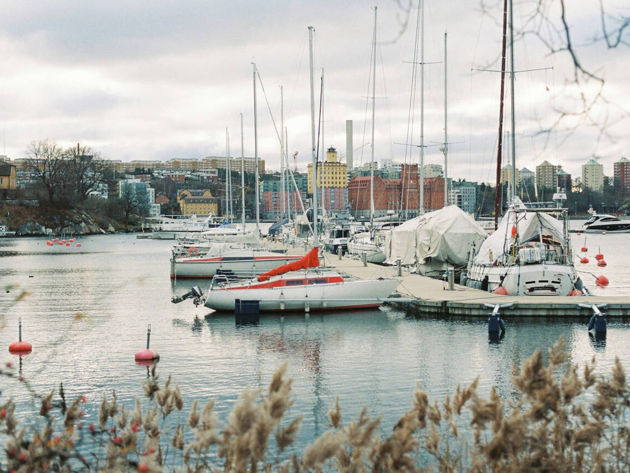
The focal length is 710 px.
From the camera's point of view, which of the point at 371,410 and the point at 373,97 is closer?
the point at 371,410

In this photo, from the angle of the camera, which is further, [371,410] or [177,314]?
[177,314]

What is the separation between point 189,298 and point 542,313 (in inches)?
739

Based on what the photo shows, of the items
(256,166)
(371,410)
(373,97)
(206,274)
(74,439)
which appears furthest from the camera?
(256,166)

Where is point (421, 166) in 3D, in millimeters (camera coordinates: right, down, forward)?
(7800, -5137, 51524)

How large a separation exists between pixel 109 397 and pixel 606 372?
13.6 metres

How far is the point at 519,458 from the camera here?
7481 mm

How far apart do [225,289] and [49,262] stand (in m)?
44.3

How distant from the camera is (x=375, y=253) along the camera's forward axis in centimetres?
5274

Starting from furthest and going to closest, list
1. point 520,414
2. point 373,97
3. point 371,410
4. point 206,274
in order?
1. point 373,97
2. point 206,274
3. point 371,410
4. point 520,414

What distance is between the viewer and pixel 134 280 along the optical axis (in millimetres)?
51211

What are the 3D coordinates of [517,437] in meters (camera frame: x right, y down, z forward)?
(1.73, 1.72, 6.00)

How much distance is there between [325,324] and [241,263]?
19871mm

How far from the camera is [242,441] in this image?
15.0 ft

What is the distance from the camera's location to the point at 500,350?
76.4 feet

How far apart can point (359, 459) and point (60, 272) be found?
184 feet

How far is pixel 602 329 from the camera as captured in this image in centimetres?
2480

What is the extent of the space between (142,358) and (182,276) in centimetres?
2755

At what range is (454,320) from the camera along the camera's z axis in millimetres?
28839

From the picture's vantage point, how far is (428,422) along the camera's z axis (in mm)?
14452

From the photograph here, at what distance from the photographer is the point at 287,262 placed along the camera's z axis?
1870 inches

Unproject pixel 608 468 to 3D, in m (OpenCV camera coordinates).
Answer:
(3.51, 2.77, 8.38)

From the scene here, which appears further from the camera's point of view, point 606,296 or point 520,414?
point 606,296
